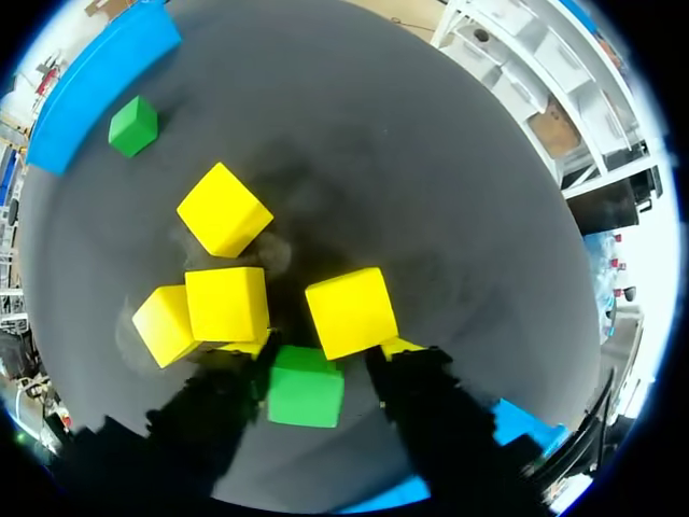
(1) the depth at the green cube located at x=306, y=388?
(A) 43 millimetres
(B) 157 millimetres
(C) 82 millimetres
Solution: (C) 82 millimetres
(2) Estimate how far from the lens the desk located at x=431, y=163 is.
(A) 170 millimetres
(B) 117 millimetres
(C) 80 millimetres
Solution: (B) 117 millimetres
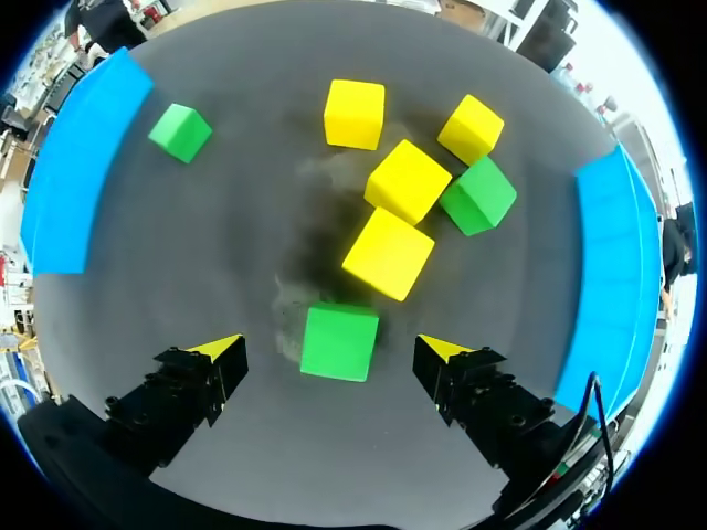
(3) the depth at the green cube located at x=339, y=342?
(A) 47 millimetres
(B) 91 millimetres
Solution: (B) 91 millimetres
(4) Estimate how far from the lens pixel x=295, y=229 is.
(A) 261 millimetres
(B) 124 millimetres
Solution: (B) 124 millimetres
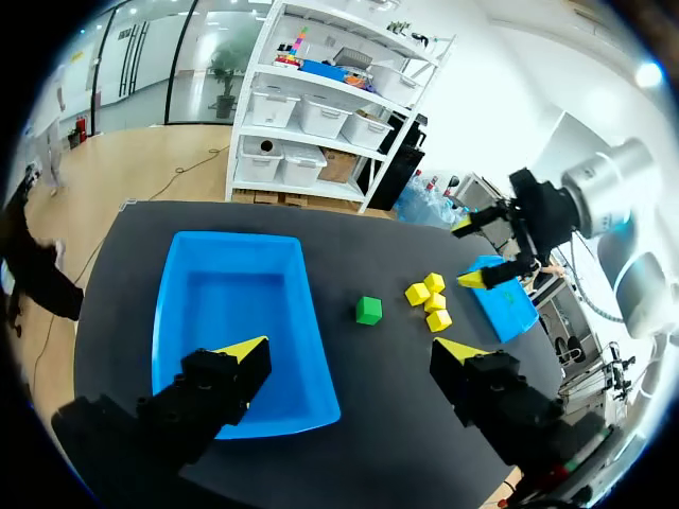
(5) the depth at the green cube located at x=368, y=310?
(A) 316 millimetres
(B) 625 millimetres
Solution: (A) 316 millimetres
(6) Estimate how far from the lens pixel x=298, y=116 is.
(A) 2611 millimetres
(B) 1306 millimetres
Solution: (B) 1306 millimetres
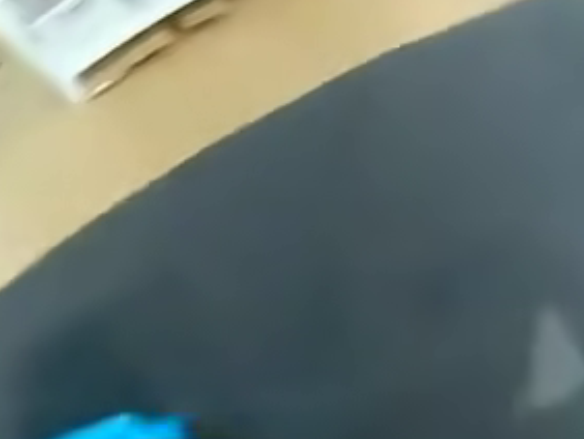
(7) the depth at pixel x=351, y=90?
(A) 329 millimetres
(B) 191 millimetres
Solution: (A) 329 millimetres
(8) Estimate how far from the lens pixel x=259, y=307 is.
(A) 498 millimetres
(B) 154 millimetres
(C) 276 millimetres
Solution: (C) 276 millimetres
